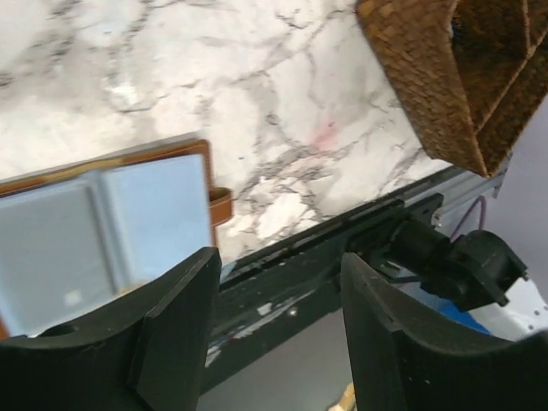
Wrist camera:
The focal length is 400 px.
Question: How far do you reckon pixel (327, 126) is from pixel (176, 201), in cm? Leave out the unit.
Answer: 15.7

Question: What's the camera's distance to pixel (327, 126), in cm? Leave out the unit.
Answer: 35.0

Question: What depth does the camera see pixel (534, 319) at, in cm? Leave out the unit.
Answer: 39.7

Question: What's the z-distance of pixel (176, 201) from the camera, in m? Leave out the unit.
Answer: 0.263

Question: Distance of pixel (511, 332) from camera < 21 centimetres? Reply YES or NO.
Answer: NO

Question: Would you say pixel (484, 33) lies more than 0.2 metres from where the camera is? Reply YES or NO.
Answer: YES

